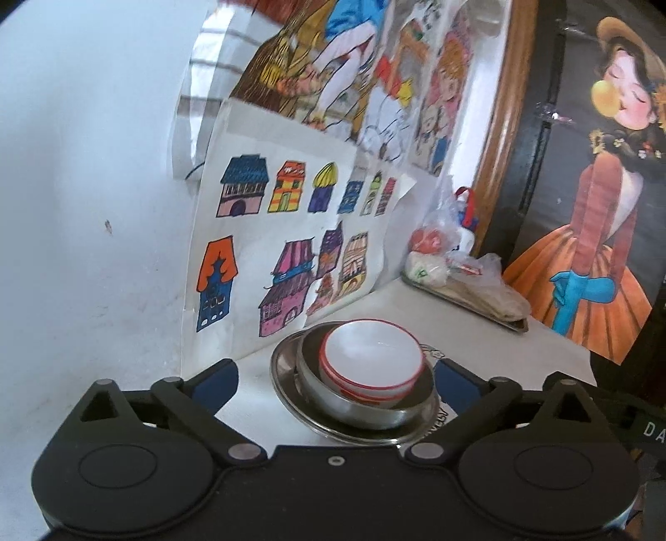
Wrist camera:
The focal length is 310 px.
<question>Tell me how far into the scene point <234, 270> sits, measured from the camera. Give it in cm.</question>
<answer>25.7</answer>
<question>Which one is farther, camera-wise: point <421, 296> or point <249, 380>?</question>
<answer>point <421, 296></answer>
<question>Estimate the true distance between point <222, 329> and point <249, 380>. Give it in cm.</question>
<answer>5.5</answer>
<question>what is distance of point <270, 527> to the camera
Give it in cm.</question>
<answer>3.9</answer>
<question>Say the depth of point <262, 393>. Give it in cm.</question>
<answer>27.3</answer>
<question>distance from camera to point <222, 329>, in cm?</question>
<answer>27.4</answer>
<question>how far away is point <145, 277> from the camera in this shot
Give it in cm.</question>
<answer>18.3</answer>
